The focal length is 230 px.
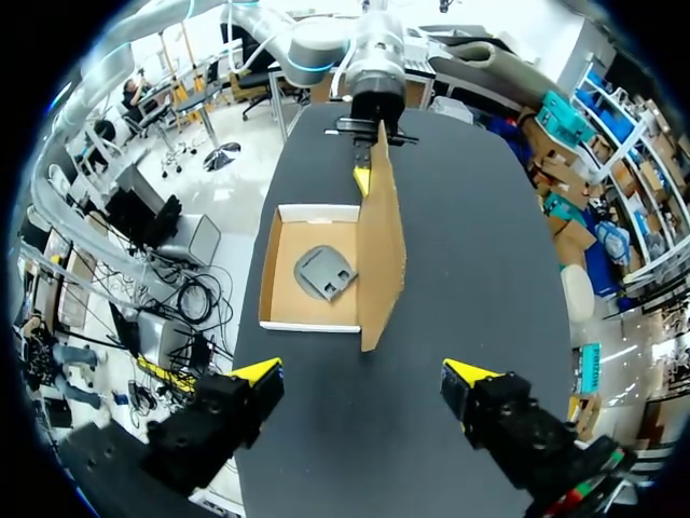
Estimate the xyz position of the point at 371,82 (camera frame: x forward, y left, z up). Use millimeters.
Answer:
(200, -14, 235)

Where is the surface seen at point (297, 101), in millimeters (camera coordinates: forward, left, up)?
(1770, 653, 1809)

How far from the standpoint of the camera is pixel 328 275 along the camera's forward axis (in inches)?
13.36

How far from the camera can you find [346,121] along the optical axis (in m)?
0.26

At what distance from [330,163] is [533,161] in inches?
70.51

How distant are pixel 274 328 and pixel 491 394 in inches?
12.57

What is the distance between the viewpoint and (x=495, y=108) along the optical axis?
1327mm

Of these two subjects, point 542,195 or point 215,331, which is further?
point 542,195

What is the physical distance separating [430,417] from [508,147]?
825 mm

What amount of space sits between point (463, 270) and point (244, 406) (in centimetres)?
39.5

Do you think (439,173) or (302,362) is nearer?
(302,362)

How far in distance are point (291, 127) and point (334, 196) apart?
1528 millimetres

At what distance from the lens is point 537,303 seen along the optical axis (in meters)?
0.37

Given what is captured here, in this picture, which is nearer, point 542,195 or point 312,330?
point 312,330

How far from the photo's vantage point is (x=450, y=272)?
0.38m

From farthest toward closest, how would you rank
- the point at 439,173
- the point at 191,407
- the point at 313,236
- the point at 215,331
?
1. the point at 215,331
2. the point at 439,173
3. the point at 313,236
4. the point at 191,407

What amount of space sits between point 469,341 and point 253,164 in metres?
1.80

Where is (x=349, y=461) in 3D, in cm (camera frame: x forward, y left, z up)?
(26.2, 1.5, -28.3)

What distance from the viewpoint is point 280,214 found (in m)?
0.37

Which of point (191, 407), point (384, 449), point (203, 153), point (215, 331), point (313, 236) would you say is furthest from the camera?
point (203, 153)

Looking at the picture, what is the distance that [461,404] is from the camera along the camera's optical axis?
0.248 feet

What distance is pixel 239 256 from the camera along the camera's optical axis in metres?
1.06

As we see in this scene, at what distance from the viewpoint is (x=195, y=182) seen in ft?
4.61
